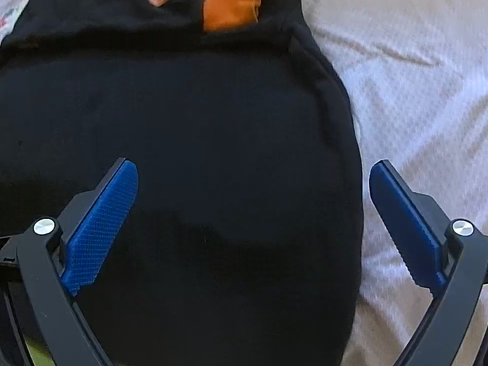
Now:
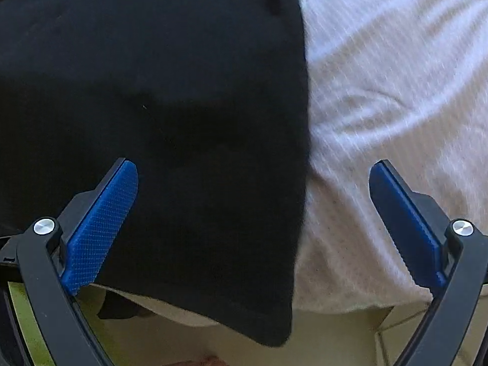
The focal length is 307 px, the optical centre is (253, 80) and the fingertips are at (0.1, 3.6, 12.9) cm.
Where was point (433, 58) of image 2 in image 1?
[472, 182]
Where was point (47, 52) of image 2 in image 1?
[89, 159]
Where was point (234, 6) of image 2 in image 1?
[287, 130]
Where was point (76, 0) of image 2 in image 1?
[112, 92]
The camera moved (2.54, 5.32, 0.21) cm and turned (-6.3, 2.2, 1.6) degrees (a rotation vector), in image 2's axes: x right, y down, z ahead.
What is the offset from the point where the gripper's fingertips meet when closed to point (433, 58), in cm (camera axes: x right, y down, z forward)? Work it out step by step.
Match in image 1: (472, 182)
Lens distortion: too large to triangulate
Depth by eye ≈ 14.9 cm
Right of the camera ≈ 10.0 cm
Down from the camera ≈ -1.2 cm
Offset = (right, down, depth) - fingertips = (10.0, -1.2, 14.9) - (0.1, 3.6, 12.9) = (9.9, -4.8, 2.0) cm
Between the fingers? no
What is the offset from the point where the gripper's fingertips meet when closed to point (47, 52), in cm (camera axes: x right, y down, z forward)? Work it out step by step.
Match in image 1: (89, 159)
Lens distortion: too large to triangulate
Depth by eye ≈ 16.8 cm
Right of the camera ≈ -13.5 cm
Down from the camera ≈ -1.8 cm
Offset = (right, down, depth) - fingertips = (-13.5, -1.8, 16.8) - (0.1, 3.6, 12.9) = (-13.6, -5.4, 3.9) cm
Between the fingers? no
